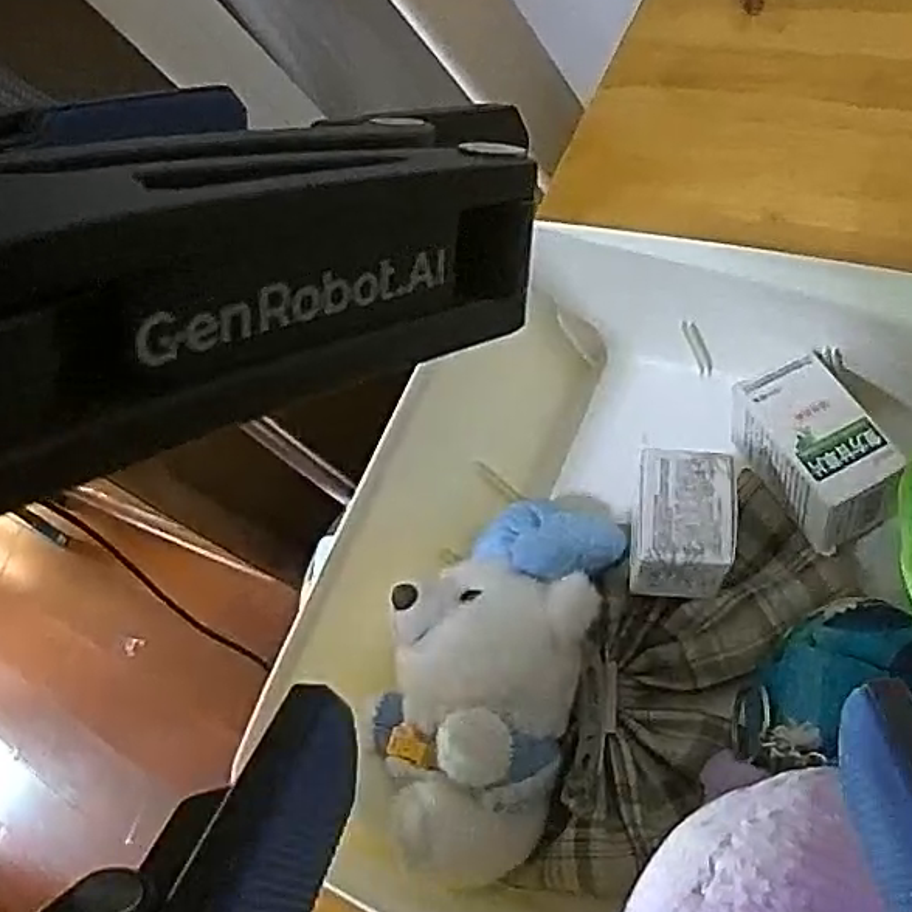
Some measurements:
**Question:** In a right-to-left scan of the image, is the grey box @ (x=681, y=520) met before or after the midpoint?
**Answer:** Before

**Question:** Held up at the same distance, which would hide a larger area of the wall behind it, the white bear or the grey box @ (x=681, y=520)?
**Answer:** The white bear

